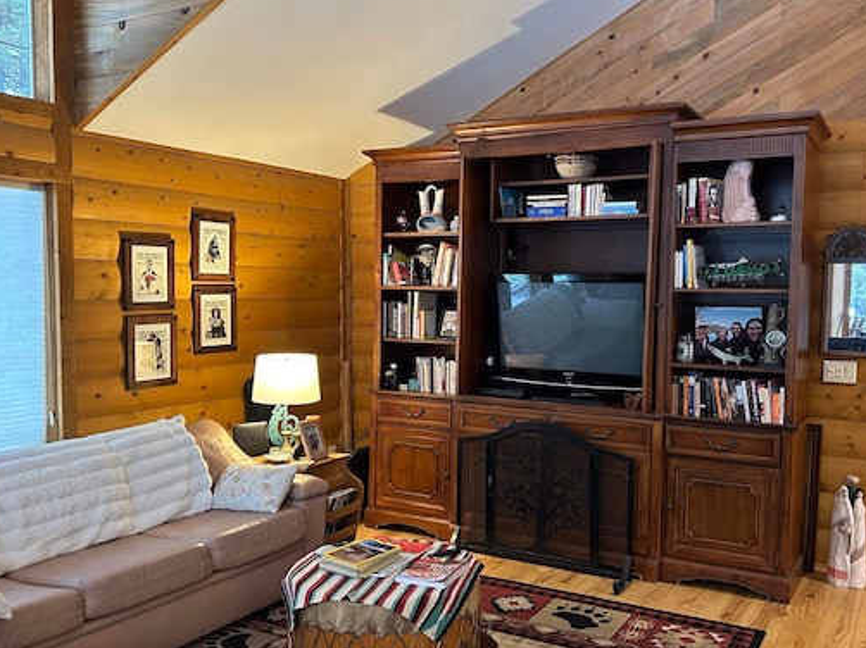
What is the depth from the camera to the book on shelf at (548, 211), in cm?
476.2
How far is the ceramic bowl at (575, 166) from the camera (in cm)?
468.4
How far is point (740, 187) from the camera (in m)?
4.24
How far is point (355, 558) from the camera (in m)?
3.04
